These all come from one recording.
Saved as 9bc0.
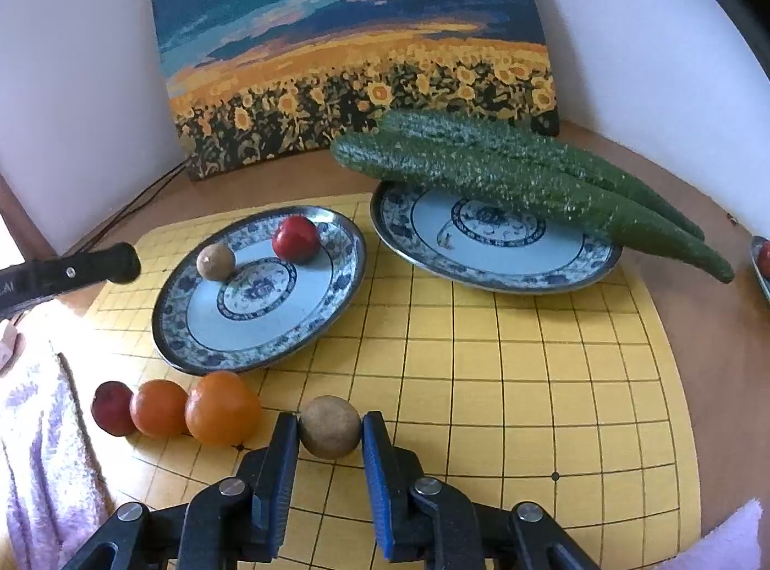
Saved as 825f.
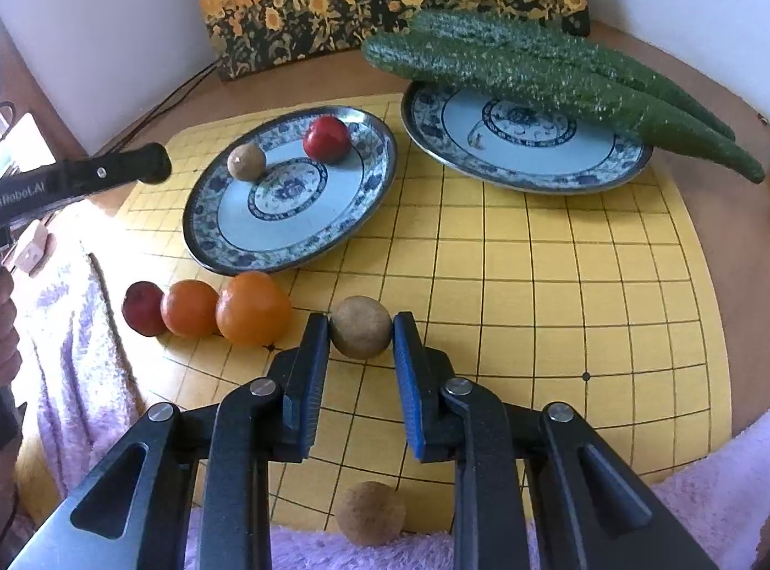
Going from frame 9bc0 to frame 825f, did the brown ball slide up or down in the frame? Up
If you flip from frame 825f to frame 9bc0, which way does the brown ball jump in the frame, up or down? Down
